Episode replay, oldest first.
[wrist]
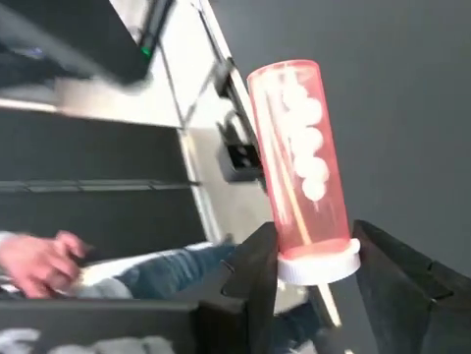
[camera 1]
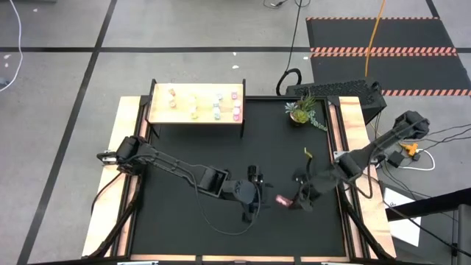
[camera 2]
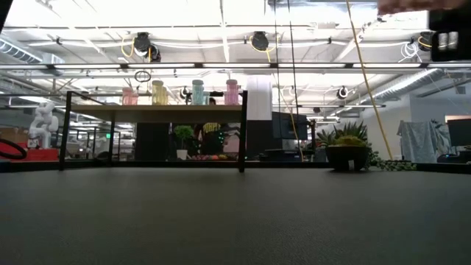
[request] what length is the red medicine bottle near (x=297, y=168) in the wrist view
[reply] Approximately 6.7 cm
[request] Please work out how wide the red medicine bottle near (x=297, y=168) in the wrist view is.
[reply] Approximately 2.3 cm
